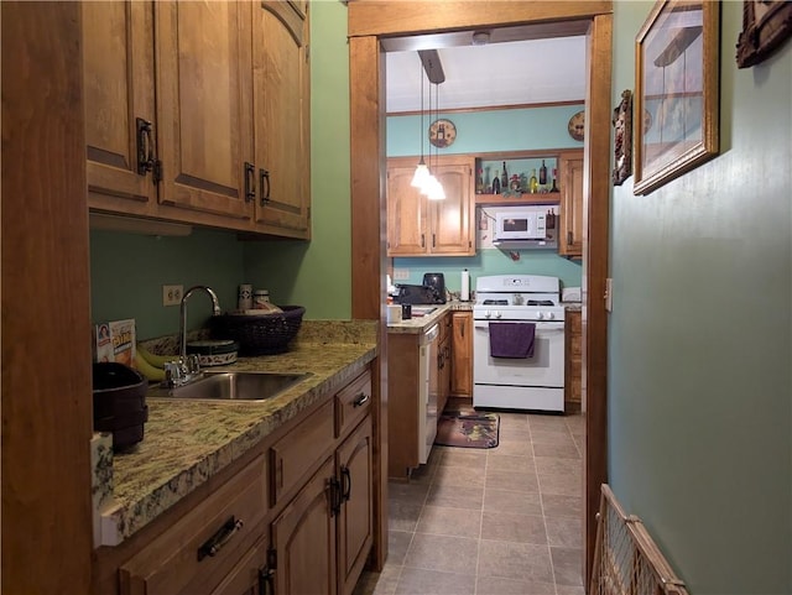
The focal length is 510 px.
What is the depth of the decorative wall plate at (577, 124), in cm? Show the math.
Edges: (579, 110), (578, 142)
True size ≈ 28.7 cm
Size in the image = √((579 − 578)² + (142 − 110)²) = 32 px
Distance = focal length × true size / size in the image = 510 × 28.7 / 32 = 457.4 cm
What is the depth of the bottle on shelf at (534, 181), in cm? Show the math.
Edges: (533, 170), (535, 193)
True size ≈ 22.1 cm
Size in the image = √((535 − 533)² + (193 − 170)²) = 23 px
Distance = focal length × true size / size in the image = 510 × 22.1 / 23 = 490.0 cm
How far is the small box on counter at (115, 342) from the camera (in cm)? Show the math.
Edges: (130, 318), (130, 366)
True size ≈ 13.1 cm
Size in the image = 366 − 318 = 48 px
Distance = focal length × true size / size in the image = 510 × 13.1 / 48 = 139.2 cm
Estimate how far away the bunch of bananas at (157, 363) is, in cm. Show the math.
Edges: (136, 346), (176, 358)
True size ≈ 12.1 cm
Size in the image = √((176 − 136)² + (358 − 346)²) = 42 px
Distance = focal length × true size / size in the image = 510 × 12.1 / 42 = 146.9 cm
